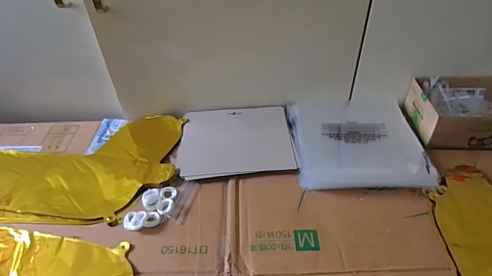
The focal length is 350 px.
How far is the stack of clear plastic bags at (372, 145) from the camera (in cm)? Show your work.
Edges: (296, 156), (426, 152)
Actual size ≈ 23.3 cm
Size in the image = √((426 − 296)² + (156 − 152)²) = 130 px
Distance = focal length × actual size ÷ size in the image = 350 × 23.3 ÷ 130 = 62.7 cm
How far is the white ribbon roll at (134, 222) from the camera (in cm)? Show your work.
Edges: (124, 228), (145, 212)
Actual size ≈ 3.9 cm
Size in the image = √((145 − 124)² + (228 − 212)²) = 26 px
Distance = focal length × actual size ÷ size in the image = 350 × 3.9 ÷ 26 = 52.5 cm
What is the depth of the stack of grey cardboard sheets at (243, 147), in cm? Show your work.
Edges: (177, 153), (292, 142)
Actual size ≈ 21.2 cm
Size in the image = √((292 − 177)² + (153 − 142)²) = 116 px
Distance = focal length × actual size ÷ size in the image = 350 × 21.2 ÷ 116 = 64.0 cm
